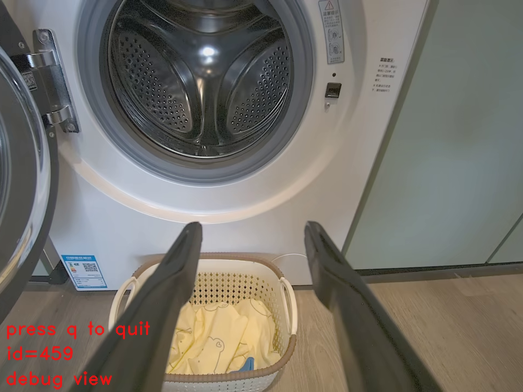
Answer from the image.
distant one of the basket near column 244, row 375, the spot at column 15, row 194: The basket near column 244, row 375
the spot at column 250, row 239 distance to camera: 545 mm
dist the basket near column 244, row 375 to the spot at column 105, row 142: 405 mm
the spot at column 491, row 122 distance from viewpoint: 449 mm
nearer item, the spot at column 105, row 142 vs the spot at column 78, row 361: The spot at column 105, row 142
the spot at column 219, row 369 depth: 448 mm
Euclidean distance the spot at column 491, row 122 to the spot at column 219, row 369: 622 mm
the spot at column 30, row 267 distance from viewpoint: 337 mm
